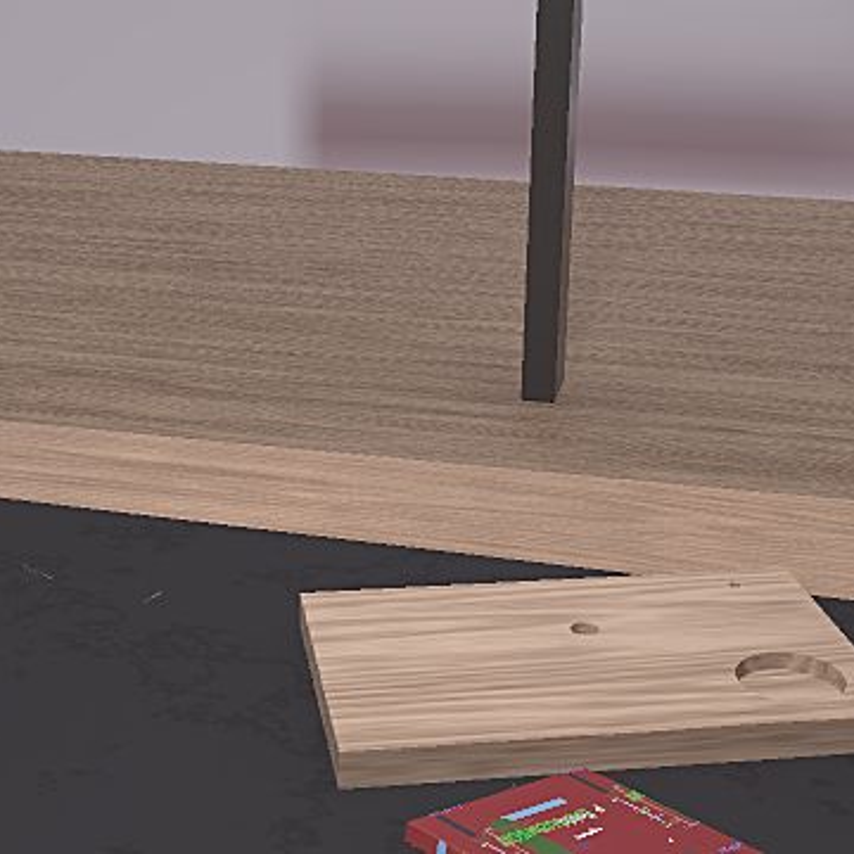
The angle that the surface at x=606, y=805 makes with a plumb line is 80 degrees.
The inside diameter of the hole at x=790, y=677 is 38 mm.
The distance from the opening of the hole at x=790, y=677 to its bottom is 7 mm.
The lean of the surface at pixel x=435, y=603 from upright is 90 degrees.
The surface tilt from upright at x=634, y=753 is 0 degrees.
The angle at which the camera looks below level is 20 degrees.
